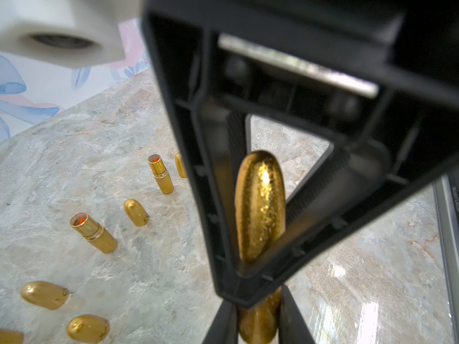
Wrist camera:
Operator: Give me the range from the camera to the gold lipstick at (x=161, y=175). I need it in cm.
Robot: 27
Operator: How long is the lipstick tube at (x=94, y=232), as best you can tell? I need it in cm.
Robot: 6
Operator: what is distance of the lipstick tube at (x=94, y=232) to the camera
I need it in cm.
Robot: 21
